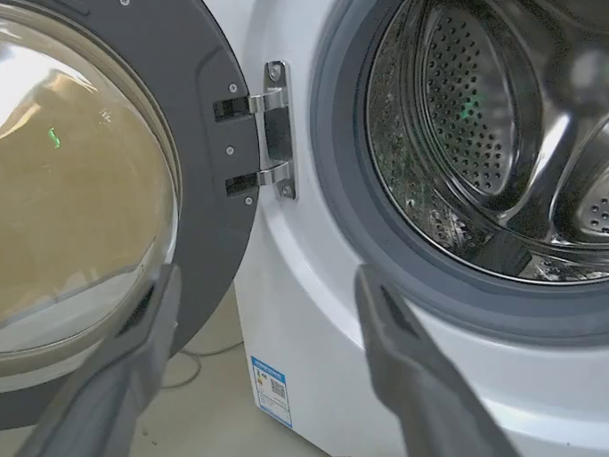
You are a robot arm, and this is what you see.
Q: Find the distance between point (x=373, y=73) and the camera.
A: 41.8 cm.
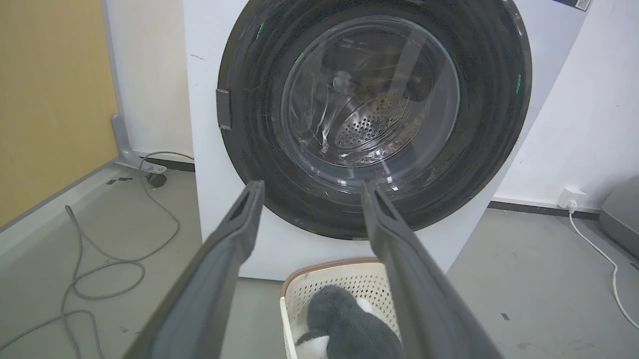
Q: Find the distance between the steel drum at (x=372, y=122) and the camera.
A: 47.6 cm.
